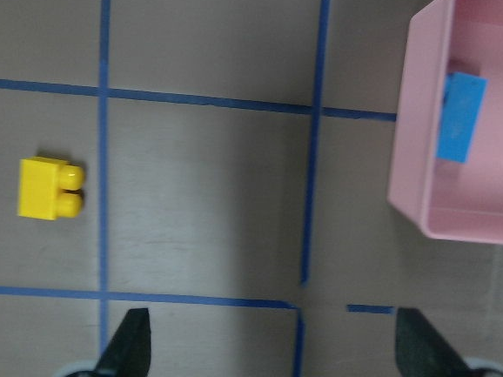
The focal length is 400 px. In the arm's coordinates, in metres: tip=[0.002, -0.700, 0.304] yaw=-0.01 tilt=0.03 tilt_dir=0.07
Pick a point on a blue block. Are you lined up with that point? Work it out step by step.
Blue block: pixel (465, 89)
Where the gripper would land: (248, 190)
Gap right in the picture ≈ 0.234 m
Gap up in the picture ≈ 0.107 m
Picture right, in the arm's axes = (cos(yaw), sin(yaw)) = (cos(-0.01), sin(-0.01)) = (1.000, -0.010)
Picture up, in the arm's axes = (-sin(yaw), cos(yaw)) = (0.010, 1.000)
Move = gap right × picture right + gap up × picture up = 0.234 × (1.000, -0.010) + 0.107 × (0.010, 1.000) = (0.235, 0.105) m
New position = tip + move = (0.002, -0.700) + (0.235, 0.105) = (0.237, -0.595) m
Length of the move = √(0.235² + 0.105²) = 0.257 m
Lined up (within 0.02 m)? 0.257 ≥ 0.02, so no
